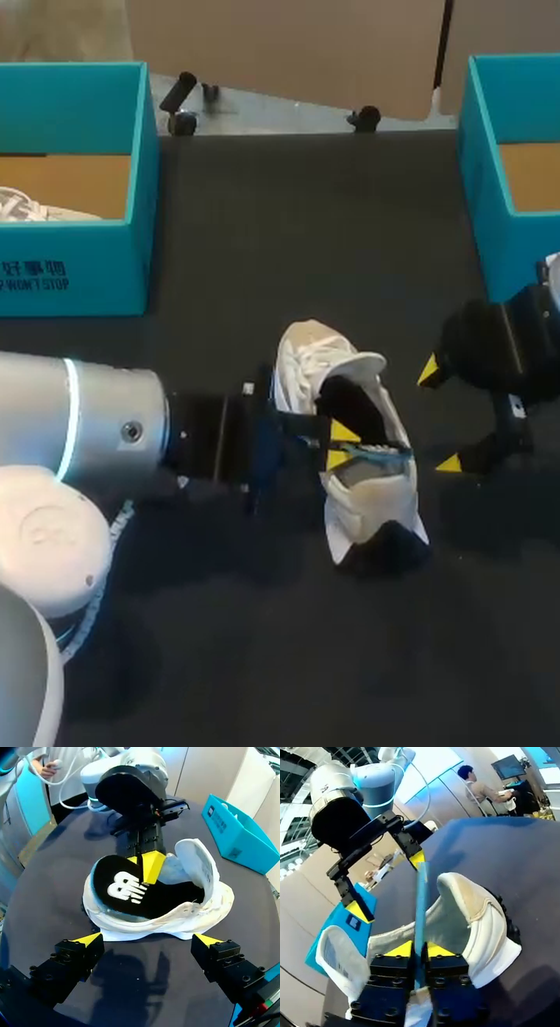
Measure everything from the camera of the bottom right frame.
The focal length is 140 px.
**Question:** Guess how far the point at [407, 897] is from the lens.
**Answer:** 44 centimeters.

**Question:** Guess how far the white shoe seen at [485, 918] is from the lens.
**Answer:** 9 centimeters.

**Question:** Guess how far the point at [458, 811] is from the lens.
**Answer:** 180 centimeters.

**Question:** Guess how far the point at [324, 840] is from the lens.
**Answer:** 13 centimeters.

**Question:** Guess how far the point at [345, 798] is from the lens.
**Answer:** 11 centimeters.

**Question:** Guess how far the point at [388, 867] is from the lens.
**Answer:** 180 centimeters.

